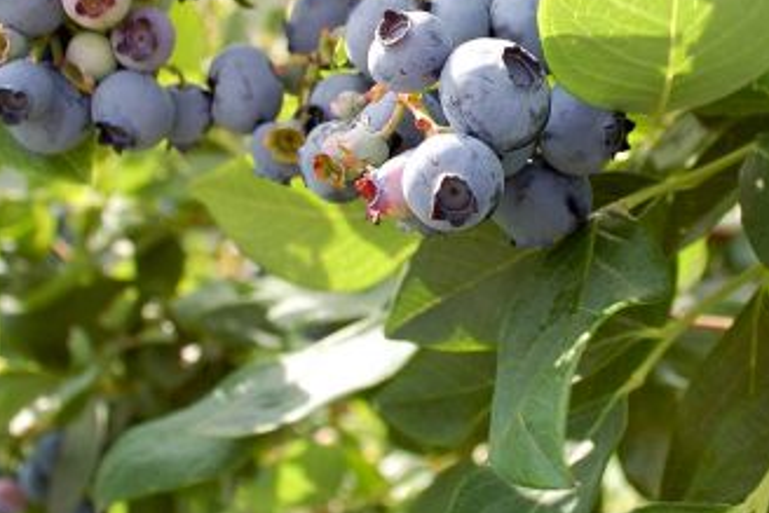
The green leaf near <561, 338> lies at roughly 0.31 m from the camera.
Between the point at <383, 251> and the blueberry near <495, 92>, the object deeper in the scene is the point at <383, 251>.
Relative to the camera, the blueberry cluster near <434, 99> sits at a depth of 0.32 m.
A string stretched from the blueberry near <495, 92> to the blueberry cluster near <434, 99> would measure 0.02 m.
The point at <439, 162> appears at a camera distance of 0.30 m.
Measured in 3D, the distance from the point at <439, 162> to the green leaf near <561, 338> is 0.04 m.
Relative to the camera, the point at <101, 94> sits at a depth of 0.37 m.
